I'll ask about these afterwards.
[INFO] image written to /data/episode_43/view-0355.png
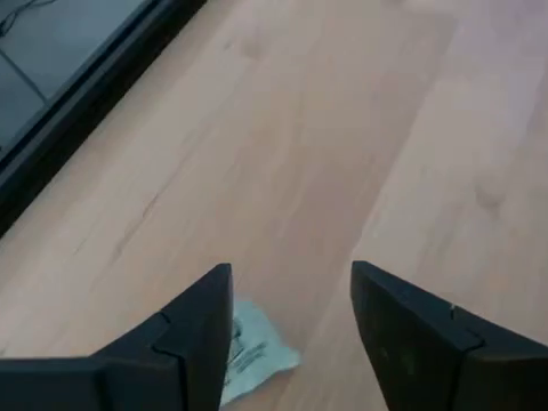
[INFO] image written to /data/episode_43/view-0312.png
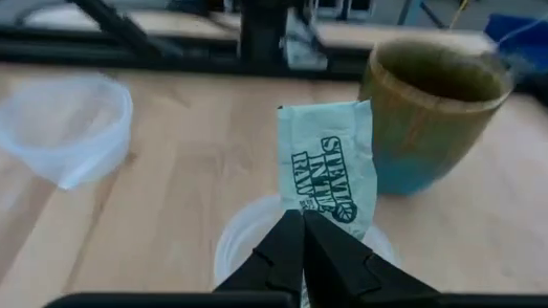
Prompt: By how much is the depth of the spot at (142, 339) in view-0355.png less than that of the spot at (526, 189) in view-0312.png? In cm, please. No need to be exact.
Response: 27 centimeters

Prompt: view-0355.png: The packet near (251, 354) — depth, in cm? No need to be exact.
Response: 13 centimeters

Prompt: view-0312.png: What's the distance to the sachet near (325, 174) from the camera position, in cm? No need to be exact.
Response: 12 centimeters

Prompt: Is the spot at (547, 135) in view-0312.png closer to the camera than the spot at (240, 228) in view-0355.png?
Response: No

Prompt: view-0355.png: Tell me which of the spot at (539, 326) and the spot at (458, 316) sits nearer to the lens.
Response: The spot at (458, 316)

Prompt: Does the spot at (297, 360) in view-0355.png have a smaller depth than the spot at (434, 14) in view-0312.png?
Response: Yes

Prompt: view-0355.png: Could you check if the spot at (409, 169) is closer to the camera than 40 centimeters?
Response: Yes

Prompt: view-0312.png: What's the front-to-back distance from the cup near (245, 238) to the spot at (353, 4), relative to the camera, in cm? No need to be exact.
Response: 170 centimeters

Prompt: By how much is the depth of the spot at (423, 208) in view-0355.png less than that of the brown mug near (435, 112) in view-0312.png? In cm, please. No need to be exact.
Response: 7 centimeters

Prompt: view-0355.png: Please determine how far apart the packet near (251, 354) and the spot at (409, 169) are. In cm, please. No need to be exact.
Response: 10 centimeters

